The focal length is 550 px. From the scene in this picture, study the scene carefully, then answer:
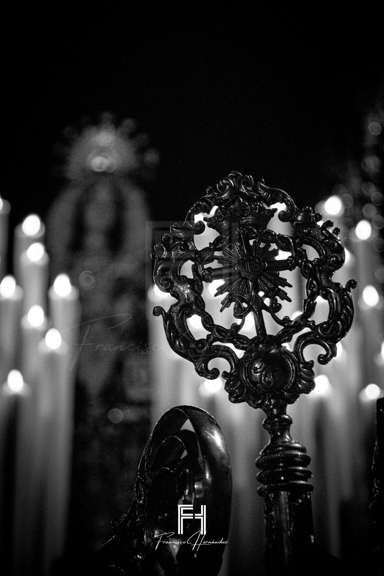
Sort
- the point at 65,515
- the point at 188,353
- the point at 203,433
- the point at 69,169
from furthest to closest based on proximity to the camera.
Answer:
the point at 69,169, the point at 65,515, the point at 188,353, the point at 203,433

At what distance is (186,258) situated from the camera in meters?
0.56

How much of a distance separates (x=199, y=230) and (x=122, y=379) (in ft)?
6.53

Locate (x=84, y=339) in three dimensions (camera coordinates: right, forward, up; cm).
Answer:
(-48, 248, -23)

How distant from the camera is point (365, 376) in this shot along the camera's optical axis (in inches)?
102

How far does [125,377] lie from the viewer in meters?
2.51

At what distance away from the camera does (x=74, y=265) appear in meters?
2.71

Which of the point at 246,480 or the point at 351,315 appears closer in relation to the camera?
the point at 351,315

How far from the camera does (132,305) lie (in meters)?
2.54

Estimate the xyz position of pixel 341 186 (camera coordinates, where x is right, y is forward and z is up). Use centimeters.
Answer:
(72, 266, 49)

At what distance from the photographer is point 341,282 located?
2.46 meters

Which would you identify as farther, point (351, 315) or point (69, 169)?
point (69, 169)

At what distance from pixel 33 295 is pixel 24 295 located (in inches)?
2.0

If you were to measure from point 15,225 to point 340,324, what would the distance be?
242 cm

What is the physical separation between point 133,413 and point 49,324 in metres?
0.63

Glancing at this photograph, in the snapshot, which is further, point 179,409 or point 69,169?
point 69,169

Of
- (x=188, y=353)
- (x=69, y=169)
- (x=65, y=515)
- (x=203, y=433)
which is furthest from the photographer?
(x=69, y=169)

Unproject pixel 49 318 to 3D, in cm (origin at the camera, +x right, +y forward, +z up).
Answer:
(-68, 267, -15)

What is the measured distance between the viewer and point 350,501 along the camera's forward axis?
2316mm

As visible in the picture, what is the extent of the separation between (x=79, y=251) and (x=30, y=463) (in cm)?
101

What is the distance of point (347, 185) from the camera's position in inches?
105

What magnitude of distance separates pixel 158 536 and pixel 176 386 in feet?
6.96

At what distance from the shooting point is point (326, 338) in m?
0.52
